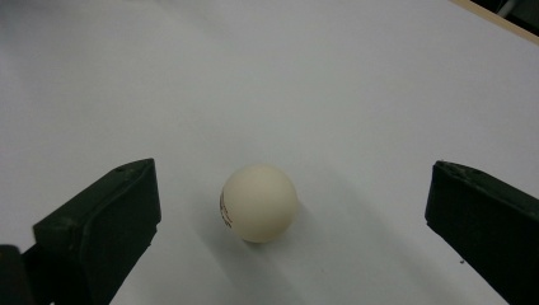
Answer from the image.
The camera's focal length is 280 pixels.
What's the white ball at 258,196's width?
Something like 0.036 meters.
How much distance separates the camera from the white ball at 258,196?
I'd estimate 0.128 meters.
